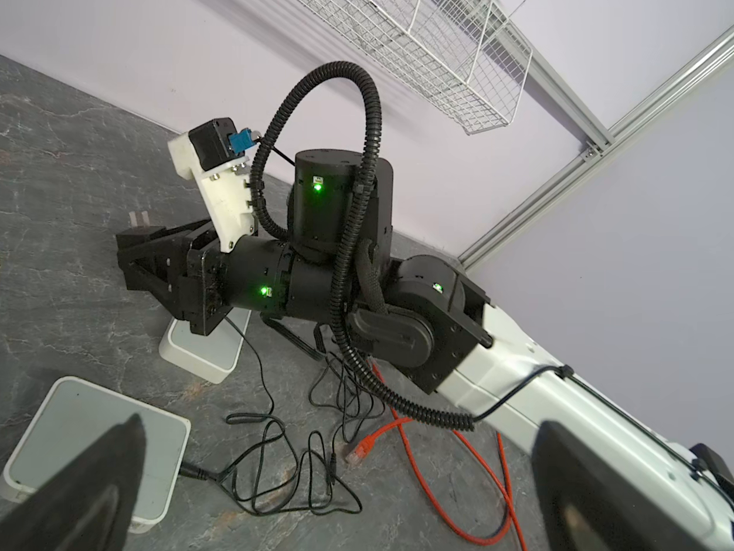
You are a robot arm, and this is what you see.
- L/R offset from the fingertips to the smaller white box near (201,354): Left: 4.5 inches.
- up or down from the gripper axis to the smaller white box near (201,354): Down.
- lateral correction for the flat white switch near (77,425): Left.
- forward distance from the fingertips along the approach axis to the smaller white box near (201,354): 8.4 inches.
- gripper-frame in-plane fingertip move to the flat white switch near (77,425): Left: 6.9 inches, down: 6.2 inches.
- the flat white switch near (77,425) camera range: 11.0 inches.
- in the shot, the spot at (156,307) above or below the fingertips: Above.
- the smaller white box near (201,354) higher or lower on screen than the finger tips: Higher.
